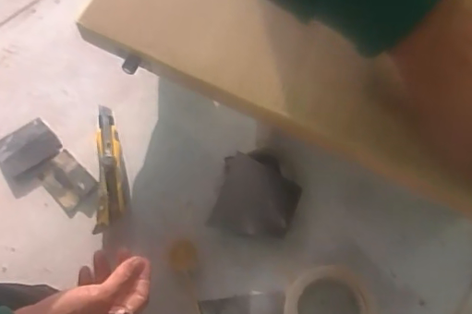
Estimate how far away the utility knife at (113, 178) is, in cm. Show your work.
Edges: (107, 107), (103, 232)
True size parallel to the image plane ~ 16.9 cm
Size in pixels = sqrt((107 - 103)**2 + (232 - 107)**2) = 125 px
Focal length ~ 520 px
Distance from the camera = focal length * true size / size in pixels = 520 * 16.9 / 125 = 70.3 cm
